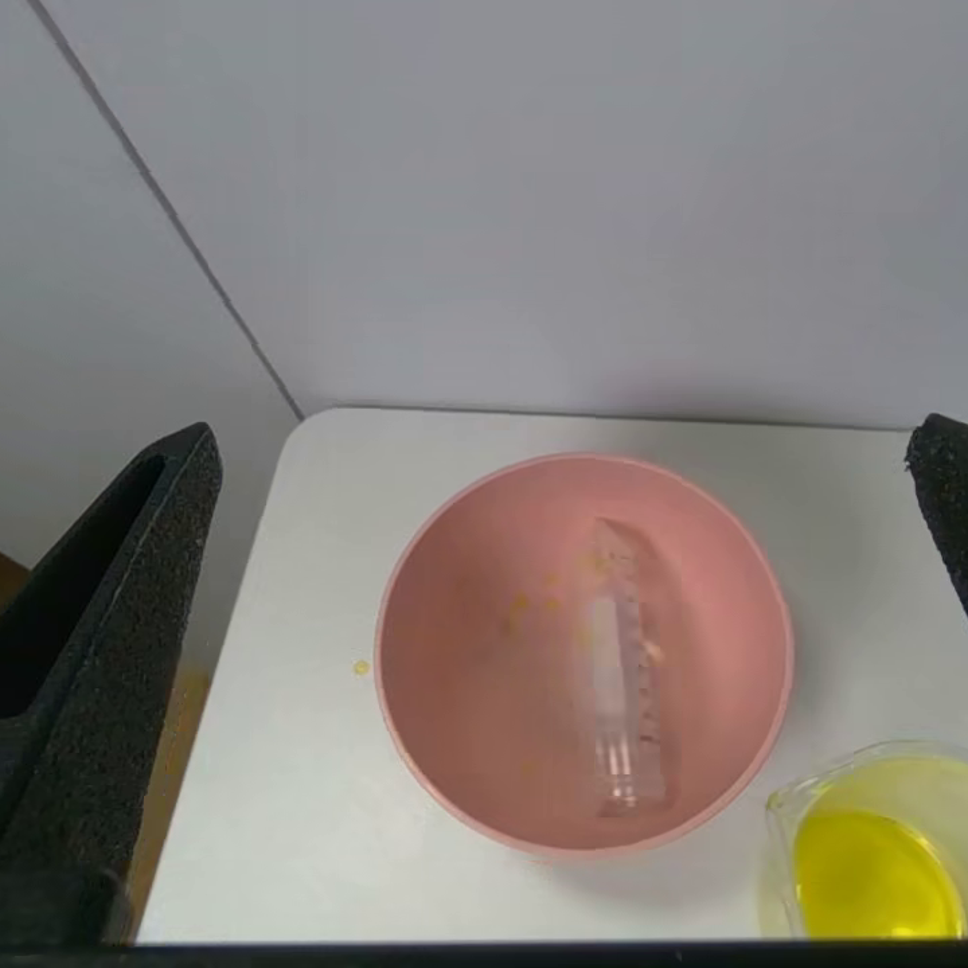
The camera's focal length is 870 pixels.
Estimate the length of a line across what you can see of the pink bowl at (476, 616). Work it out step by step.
True span ≈ 15.0 cm
Opposite edges: (375, 664), (792, 644)
Apparent span = √((792 − 375)² + (664 − 644)²) = 417 px
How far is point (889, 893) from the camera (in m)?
0.326
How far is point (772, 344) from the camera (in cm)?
37.1
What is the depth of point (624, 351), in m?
0.389
